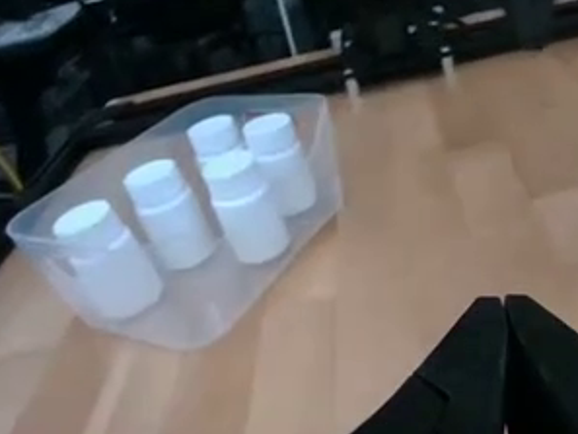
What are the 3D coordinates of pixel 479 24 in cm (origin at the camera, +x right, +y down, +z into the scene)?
(21.6, -22.0, 68.9)

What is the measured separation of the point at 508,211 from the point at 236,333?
7.75 inches

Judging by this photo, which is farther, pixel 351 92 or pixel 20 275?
pixel 351 92

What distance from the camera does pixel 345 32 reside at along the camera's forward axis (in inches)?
29.20

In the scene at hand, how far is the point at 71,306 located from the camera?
48.9 cm

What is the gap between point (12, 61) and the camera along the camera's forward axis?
87.56 inches

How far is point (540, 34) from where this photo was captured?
31.9 centimetres

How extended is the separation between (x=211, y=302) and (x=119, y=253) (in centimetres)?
7.4

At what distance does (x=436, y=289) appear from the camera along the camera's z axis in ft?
1.219

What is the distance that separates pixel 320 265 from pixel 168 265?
0.367ft

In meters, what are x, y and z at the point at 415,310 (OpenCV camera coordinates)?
(0.074, 0.055, 0.363)

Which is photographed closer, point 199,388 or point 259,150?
point 199,388

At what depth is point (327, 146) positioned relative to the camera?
0.467m

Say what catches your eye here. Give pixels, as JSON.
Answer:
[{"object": "clear basket", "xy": [51, 242]}]

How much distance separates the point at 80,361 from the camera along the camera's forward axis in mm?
428

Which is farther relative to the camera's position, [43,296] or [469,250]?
[43,296]

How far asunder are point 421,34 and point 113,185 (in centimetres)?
38.2

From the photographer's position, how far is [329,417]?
31.6 centimetres
